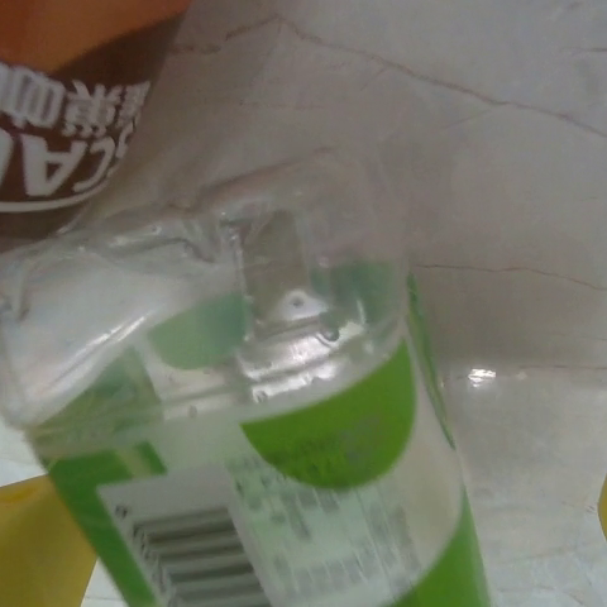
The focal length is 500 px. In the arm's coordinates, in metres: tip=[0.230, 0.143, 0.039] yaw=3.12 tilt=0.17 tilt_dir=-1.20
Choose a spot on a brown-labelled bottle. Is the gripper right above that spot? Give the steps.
Brown-labelled bottle: at (33, 125)
Spot straight below the gripper: (357, 420)
Gap right in the image ~ -0.037 m
Gap up in the image ~ 0.065 m
Image right, in the arm's axes = (cos(yaw), sin(yaw)) = (cos(3.12), sin(3.12)) = (-1.000, 0.022)
Image up, in the arm's axes = (-sin(yaw), cos(yaw)) = (-0.022, -1.000)
Move = gap right * image right + gap up * image up = -0.037 * (-1.000, 0.022) + 0.065 * (-0.022, -1.000) = (0.036, -0.066) m
New position = tip + move = (0.230, 0.143) + (0.036, -0.066) = (0.266, 0.077) m
Length of the move = sqrt(0.036**2 + (-0.066)**2) = 0.075 m
Lined up (within 0.02 m)? 0.075 >= 0.02, so no
